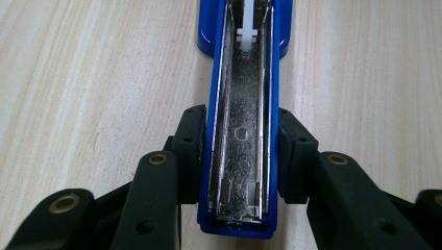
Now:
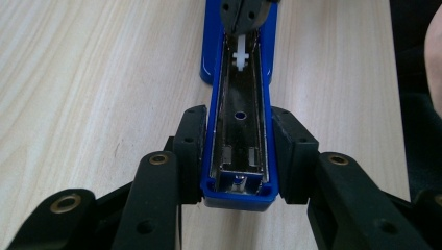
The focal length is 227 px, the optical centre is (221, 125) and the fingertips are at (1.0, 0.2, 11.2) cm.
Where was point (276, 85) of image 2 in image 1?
[294, 55]
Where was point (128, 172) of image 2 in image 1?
[111, 168]
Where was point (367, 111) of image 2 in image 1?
[411, 86]
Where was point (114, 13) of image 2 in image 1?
out of view
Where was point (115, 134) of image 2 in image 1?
[93, 122]
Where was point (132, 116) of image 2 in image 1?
[114, 98]
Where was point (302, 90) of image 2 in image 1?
[328, 60]
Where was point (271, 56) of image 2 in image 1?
[287, 23]
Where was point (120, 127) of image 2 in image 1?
[99, 112]
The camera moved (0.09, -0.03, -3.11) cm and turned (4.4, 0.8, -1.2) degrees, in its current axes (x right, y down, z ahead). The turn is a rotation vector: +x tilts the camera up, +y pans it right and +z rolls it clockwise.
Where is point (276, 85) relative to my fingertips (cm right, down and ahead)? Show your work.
Match in image 1: (294, 55)
Lens distortion: small
With the camera's turn undone = (294, 55) rotated by (-4.4, -0.8, 1.2) degrees = (290, 75)
Shift in x = 290 − 276 = 14 px
Pixels from centre = 290 − 221 = 69 px
Depth = (focal length × move right − pixels from centre × move ahead) / shift = (227 × 0.09 − 69 × (-3.11)) / 14 = (20.43 − (-214.59)) / 14 = 235.02 / 14 = 16.8 cm
Right of the camera = (x − centre x) × depth / focal length = (276 − 221) × 16.8 / 227 = 4.1 cm
Down from the camera = (y − centre y) × depth / focal length = (85 − 125) × 16.8 / 227 = -3.0 cm
From the fingertips = (right, down, depth) − fingertips = (4.1, -3.0, 16.8) − (1.0, 0.2, 11.2) = (3.1, -3.2, 5.6) cm
Between the fingers? no
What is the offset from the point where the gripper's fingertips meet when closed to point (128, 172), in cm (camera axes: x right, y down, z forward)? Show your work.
Match in image 1: (111, 168)
Lens distortion: small
With the camera's turn undone = (111, 168) rotated by (-4.4, -0.8, 1.2) degrees = (104, 184)
Shift in x = 104 − 128 = -24 px
Pixels from centre = 104 − 221 = -117 px
Depth = (focal length × move right − pixels from centre × move ahead) / shift = (227 × 0.09 − (-117) × (-3.11)) / (-24) = (20.43 − 363.87) / (-24) = -343.44 / (-24) = 14.3 cm
Right of the camera = (x − centre x) × depth / focal length = (128 − 221) × 14.3 / 227 = -5.9 cm
Down from the camera = (y − centre y) × depth / focal length = (172 − 125) × 14.3 / 227 = 3.0 cm
From the fingertips = (right, down, depth) − fingertips = (-5.9, 3.0, 14.3) − (1.0, 0.2, 11.2) = (-6.9, 2.8, 3.1) cm
Between the fingers? no
